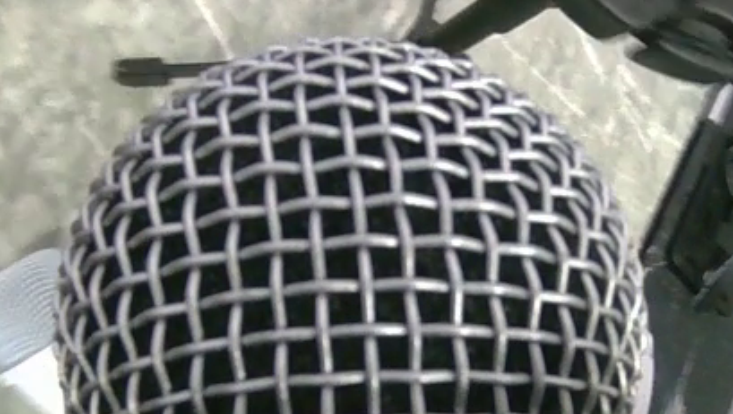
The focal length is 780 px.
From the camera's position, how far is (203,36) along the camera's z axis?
0.370 m

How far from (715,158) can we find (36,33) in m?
0.411

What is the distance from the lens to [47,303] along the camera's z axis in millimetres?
278

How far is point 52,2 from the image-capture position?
34.3cm

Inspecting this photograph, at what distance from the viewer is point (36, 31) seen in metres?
0.337

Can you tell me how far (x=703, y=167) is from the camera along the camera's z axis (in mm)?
511

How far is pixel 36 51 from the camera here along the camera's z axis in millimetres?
336

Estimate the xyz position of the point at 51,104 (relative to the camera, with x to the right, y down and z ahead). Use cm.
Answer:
(-12.8, -4.0, 33.4)

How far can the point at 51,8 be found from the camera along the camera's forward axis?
342 mm

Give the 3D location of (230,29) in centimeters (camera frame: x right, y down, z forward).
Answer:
(-6.2, -8.1, 37.8)

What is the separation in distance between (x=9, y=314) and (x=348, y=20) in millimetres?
221

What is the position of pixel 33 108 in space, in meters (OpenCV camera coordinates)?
(-0.134, -0.039, 0.330)

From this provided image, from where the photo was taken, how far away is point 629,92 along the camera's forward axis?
0.500 m

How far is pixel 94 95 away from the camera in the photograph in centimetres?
34.2
